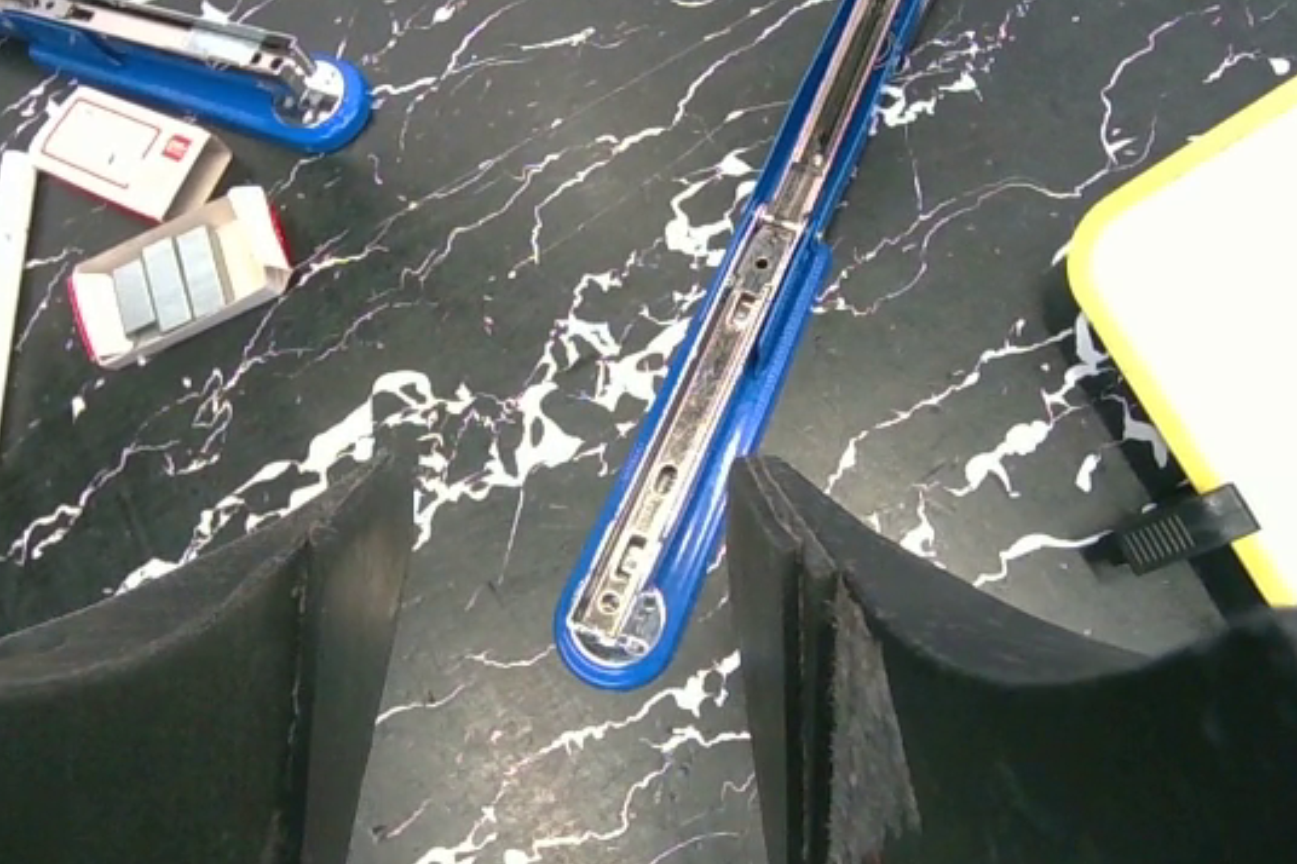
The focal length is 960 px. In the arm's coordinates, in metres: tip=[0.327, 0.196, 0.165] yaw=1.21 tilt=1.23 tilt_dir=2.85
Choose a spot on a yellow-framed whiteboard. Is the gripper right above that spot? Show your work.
Yellow-framed whiteboard: at (1235, 269)
Going straight down, the gripper lands at: (662, 572)
Gap right in the image ≈ 0.151 m
Gap up in the image ≈ 0.069 m
Image right, in the arm's axes = (cos(yaw), sin(yaw)) = (cos(1.21), sin(1.21)) = (0.353, 0.936)
Image up, in the arm's axes = (-sin(yaw), cos(yaw)) = (-0.936, 0.353)
Move = gap right * image right + gap up * image up = 0.151 * (0.353, 0.936) + 0.069 * (-0.936, 0.353) = (-0.011, 0.166) m
Goal = tip + move = (0.327, 0.196) + (-0.011, 0.166) = (0.316, 0.362) m
Distance to move = sqrt((-0.011)^2 + 0.166^2) = 0.166 m
Lined up (within 0.02 m)? 0.166 >= 0.02, so no
